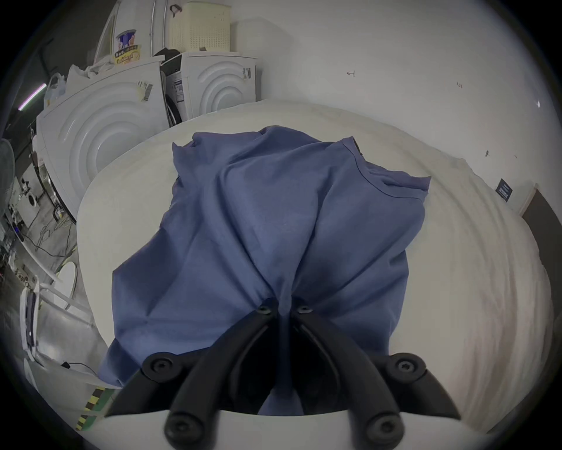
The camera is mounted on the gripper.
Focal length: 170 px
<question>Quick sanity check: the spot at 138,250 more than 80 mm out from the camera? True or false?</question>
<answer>True</answer>
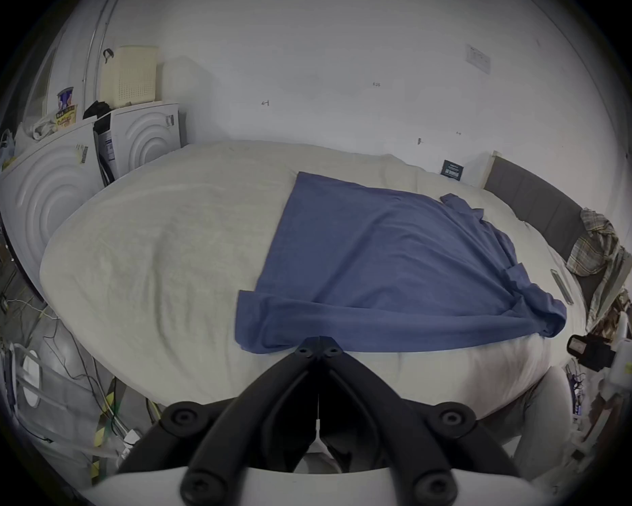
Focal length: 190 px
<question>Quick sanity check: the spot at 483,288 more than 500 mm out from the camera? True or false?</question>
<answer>False</answer>
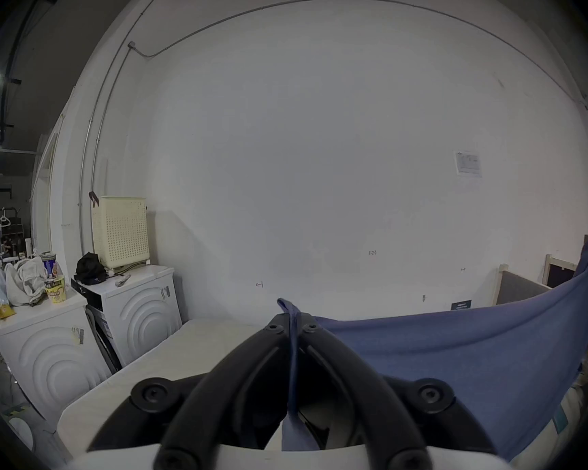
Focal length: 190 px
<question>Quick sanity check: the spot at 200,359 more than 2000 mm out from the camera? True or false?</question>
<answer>False</answer>
